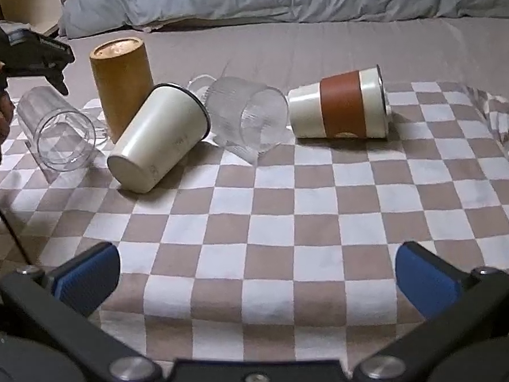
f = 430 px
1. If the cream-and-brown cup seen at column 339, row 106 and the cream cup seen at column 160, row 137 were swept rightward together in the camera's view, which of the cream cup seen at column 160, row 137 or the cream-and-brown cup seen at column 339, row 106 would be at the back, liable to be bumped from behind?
the cream cup
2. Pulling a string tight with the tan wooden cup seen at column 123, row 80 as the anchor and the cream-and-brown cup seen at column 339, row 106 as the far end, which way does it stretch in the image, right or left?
right
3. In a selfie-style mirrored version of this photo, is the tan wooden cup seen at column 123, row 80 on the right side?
yes
